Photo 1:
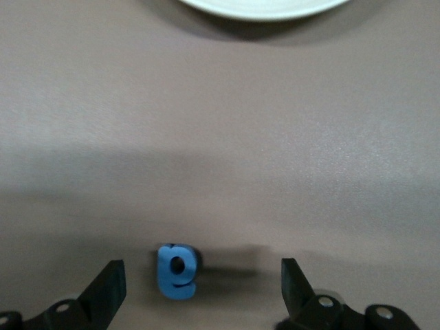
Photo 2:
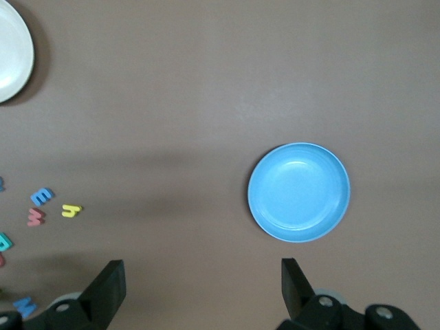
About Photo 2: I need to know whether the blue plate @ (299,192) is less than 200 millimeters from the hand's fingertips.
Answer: No.
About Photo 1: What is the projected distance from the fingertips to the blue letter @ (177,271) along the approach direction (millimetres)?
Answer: Roughly 5 millimeters.
